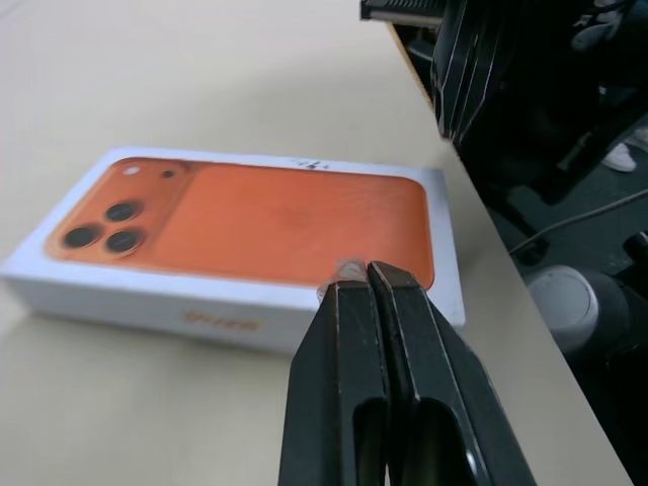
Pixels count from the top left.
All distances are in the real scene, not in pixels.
**Question:** Give me the direct distance from the point at [606, 293] to the point at [397, 350].
**Answer:** 376 mm

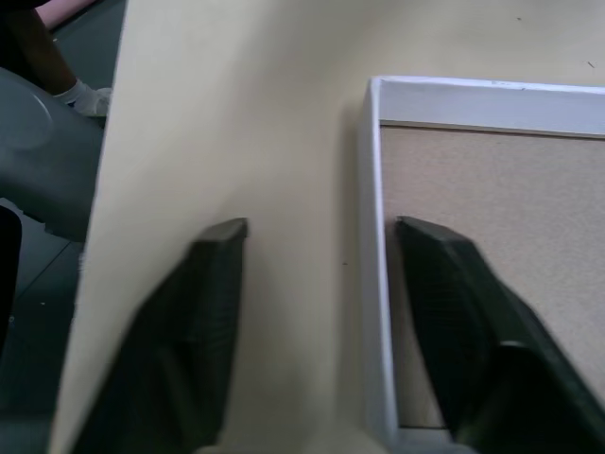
**Question:** Give me the direct distance from the point at [581, 271] to the point at [468, 294].
**Answer:** 62 mm

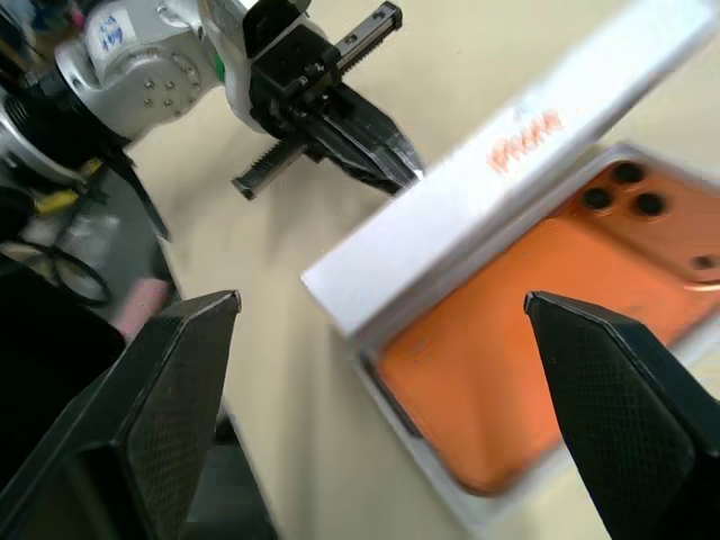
**Question:** Give me the direct distance from the point at [74, 97] to the point at [102, 68].
**Answer:** 31 mm

